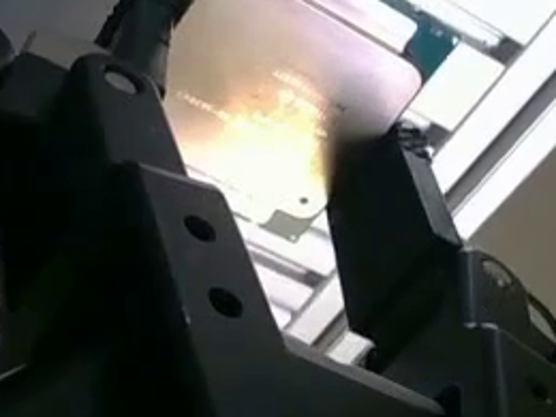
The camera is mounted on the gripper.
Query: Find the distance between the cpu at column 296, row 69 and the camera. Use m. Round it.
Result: The depth is 0.13 m.
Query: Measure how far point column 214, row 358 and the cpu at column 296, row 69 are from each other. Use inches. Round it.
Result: About 3 in apart.
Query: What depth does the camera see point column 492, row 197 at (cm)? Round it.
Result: The depth is 32 cm.
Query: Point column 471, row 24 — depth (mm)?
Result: Looks like 280 mm.
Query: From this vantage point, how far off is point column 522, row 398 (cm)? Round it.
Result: Point column 522, row 398 sits about 9 cm away.
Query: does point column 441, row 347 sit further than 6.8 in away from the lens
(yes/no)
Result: no
